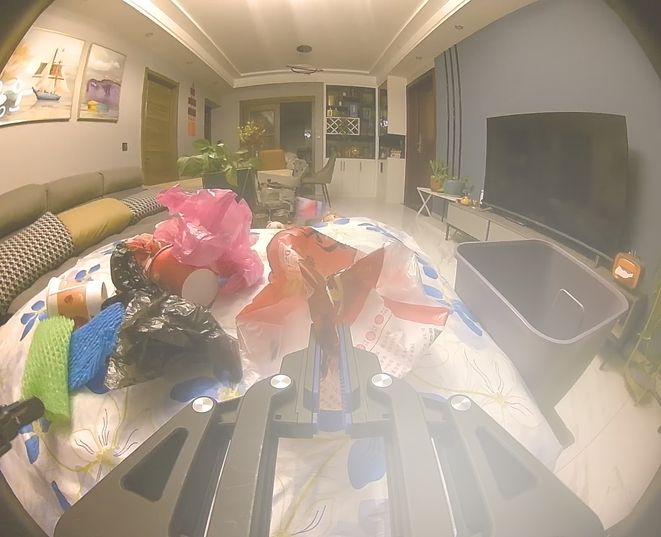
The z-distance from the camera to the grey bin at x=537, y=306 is 337 mm.
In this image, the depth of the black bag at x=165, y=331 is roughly 152 mm.
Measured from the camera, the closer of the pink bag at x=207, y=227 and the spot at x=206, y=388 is the spot at x=206, y=388.
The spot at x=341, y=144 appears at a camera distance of 4560 mm.
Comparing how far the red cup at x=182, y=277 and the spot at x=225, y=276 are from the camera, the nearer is the red cup at x=182, y=277.
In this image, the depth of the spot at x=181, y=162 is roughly 608 mm.
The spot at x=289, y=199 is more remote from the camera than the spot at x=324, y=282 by 1899 mm.
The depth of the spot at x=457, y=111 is 2289 mm.
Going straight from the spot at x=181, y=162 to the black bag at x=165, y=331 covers 665 mm.
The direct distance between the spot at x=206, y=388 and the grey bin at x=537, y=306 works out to 488 mm.
